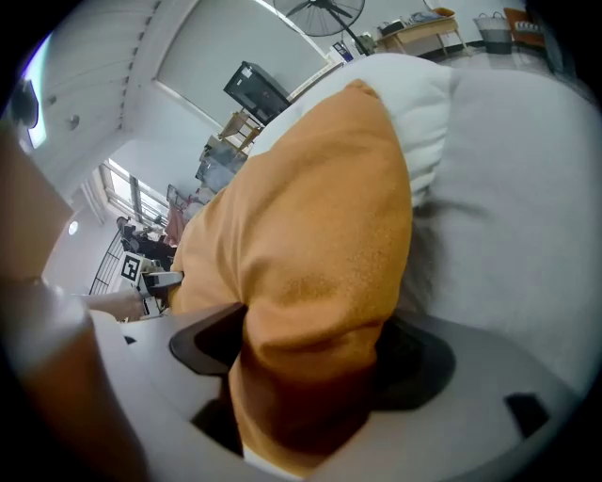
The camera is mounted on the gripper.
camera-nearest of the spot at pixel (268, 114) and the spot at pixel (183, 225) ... the spot at pixel (268, 114)
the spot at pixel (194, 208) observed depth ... 6.6 ft
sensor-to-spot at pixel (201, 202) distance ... 7.2 ft
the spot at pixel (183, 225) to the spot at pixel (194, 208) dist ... 1.8 ft
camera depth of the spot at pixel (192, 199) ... 7.4 ft
